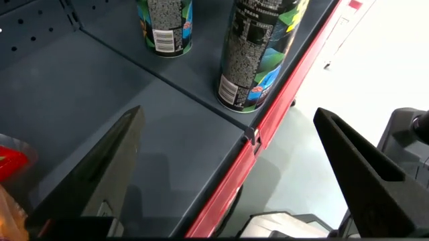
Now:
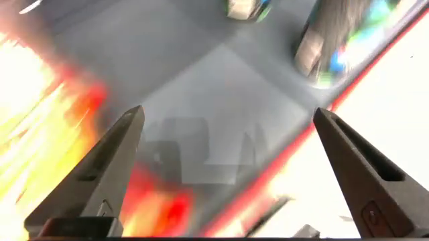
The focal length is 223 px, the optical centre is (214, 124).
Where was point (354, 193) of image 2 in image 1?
on the gripper
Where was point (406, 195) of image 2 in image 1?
on the gripper
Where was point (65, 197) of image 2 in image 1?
on the gripper
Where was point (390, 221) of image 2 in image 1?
on the gripper
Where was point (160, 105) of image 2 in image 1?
hidden
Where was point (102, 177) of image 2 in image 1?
on the gripper
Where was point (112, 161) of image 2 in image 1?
on the gripper
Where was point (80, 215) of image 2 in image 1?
on the gripper
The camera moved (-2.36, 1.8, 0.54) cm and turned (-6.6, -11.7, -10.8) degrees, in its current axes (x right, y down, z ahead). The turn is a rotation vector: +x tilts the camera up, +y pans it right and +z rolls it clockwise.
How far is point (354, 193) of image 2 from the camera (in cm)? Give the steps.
In image 1: it moves with the camera, so can't triangulate
Depth by eye ≈ 9.1 cm
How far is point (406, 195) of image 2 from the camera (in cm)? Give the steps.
In image 1: it moves with the camera, so can't triangulate
Depth by eye ≈ 7.2 cm
